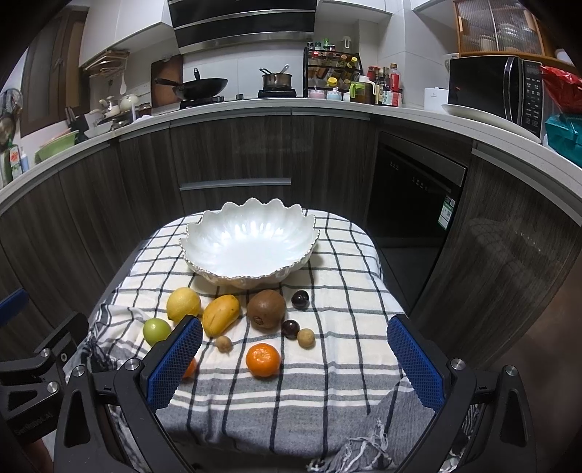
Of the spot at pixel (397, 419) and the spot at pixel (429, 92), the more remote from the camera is the spot at pixel (429, 92).
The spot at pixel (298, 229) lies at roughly fifty-one centimetres from the camera.
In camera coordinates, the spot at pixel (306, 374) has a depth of twenty-seven centimetres.
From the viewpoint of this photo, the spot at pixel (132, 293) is thirty-seven centimetres away.
